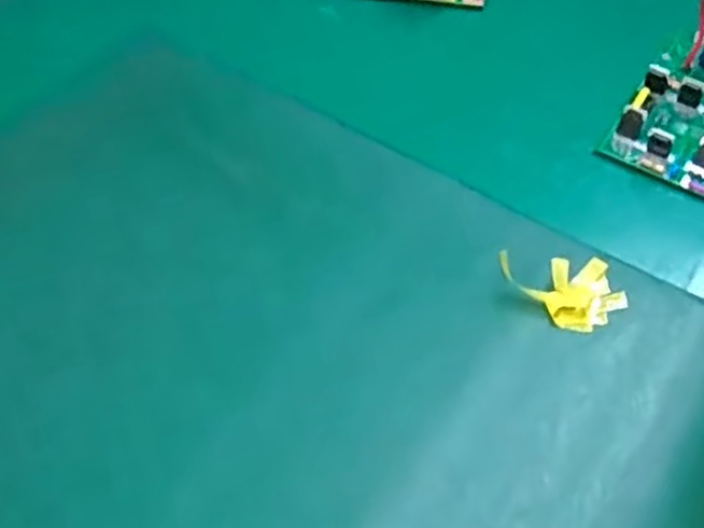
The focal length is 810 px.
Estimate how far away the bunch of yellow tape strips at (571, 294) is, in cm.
47.7
